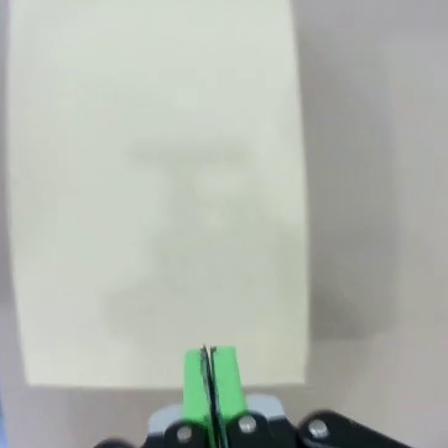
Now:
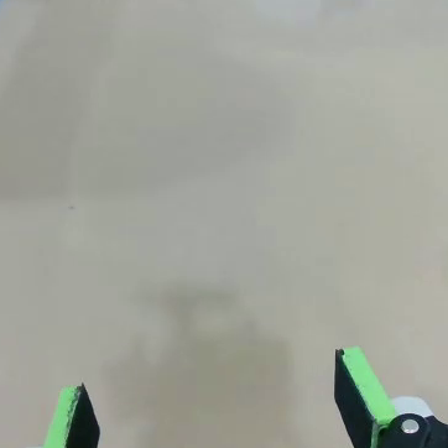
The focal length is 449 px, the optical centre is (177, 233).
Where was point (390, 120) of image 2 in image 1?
[437, 59]
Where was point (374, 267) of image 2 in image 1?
[445, 212]
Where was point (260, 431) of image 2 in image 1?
[369, 377]
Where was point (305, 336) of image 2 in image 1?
[395, 288]
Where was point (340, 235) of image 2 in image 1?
[412, 188]
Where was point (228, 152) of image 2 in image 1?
hidden
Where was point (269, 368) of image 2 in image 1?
[368, 323]
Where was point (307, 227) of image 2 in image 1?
[381, 186]
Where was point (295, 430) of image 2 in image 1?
[397, 369]
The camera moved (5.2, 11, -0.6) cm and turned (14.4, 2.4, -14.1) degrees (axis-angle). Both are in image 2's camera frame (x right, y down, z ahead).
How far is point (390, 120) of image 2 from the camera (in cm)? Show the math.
In image 1: (437, 59)
Lens distortion: too large to triangulate
Estimated depth ~ 43.1 cm
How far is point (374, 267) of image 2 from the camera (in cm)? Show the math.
In image 1: (445, 212)
Lens distortion: too large to triangulate
Estimated depth ~ 40.2 cm
